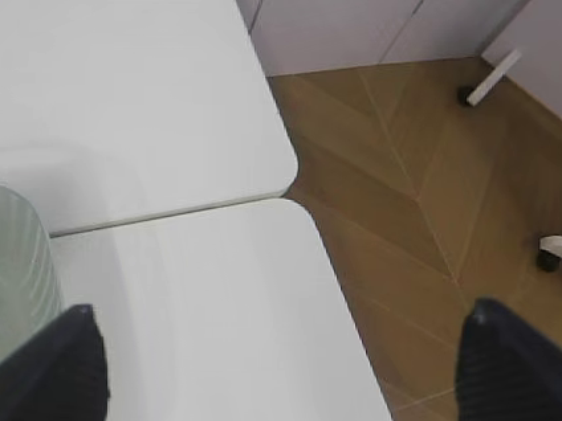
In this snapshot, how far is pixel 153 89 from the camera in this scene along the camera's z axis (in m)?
0.540

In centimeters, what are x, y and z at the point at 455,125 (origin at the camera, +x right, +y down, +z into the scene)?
(42.2, -20.7, 156.8)

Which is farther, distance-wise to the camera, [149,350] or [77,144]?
[77,144]

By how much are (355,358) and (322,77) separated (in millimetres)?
1105

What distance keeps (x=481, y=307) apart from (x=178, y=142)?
43.6cm

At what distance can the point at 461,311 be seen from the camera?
1.342 m

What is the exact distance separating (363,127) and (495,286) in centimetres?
44.8

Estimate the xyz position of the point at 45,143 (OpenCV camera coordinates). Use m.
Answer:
(-0.176, -0.050, 0.490)

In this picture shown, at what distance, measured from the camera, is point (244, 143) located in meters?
0.544

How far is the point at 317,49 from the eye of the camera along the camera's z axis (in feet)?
4.674

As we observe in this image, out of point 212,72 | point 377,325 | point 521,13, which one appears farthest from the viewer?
point 521,13

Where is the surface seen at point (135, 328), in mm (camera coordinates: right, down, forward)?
(-99, 81, 449)

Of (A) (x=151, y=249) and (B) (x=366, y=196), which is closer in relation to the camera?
(A) (x=151, y=249)

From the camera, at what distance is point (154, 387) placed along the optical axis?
0.436m

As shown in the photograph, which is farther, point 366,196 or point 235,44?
point 366,196

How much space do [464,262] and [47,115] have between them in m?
1.079

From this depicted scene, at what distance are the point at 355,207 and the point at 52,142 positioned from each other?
37.21 inches

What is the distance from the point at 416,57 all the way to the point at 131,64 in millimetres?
1187

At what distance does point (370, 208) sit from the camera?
4.544 feet

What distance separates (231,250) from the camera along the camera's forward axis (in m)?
0.495

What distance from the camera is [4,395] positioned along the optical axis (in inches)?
3.40

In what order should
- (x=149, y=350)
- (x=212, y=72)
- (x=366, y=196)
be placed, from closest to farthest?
(x=149, y=350) < (x=212, y=72) < (x=366, y=196)

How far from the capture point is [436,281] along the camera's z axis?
4.448 ft
